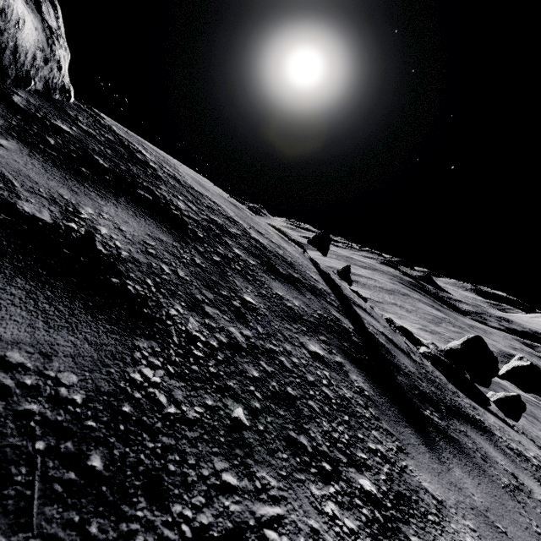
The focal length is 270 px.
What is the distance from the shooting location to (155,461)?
70cm

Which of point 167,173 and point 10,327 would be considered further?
point 167,173

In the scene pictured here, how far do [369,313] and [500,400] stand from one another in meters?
4.02

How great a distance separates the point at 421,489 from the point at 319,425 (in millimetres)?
645

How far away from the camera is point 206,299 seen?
1474 millimetres

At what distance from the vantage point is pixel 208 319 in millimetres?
1343

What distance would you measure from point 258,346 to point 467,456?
6.80 feet

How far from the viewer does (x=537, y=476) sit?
2912mm

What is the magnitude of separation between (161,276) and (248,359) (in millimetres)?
597

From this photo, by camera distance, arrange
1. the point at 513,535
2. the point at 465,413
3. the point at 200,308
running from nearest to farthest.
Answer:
the point at 200,308 → the point at 513,535 → the point at 465,413

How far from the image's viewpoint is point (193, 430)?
0.83m

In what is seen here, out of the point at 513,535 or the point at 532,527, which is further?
the point at 532,527

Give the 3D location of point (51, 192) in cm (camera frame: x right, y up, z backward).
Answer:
(-105, 37, -129)

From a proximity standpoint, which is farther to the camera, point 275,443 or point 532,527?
point 532,527

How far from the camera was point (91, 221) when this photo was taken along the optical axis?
4.34 ft

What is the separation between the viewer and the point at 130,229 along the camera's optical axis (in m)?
1.51

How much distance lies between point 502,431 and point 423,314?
78425 millimetres

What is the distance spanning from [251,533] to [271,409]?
0.45m

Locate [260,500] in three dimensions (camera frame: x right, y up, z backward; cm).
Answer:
(-3, -68, -80)

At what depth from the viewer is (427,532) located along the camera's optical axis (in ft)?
3.64

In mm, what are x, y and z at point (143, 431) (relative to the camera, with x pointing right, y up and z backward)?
(-345, -436, -733)

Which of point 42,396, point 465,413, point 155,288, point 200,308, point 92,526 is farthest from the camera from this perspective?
point 465,413

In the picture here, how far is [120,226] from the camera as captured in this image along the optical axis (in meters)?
1.46
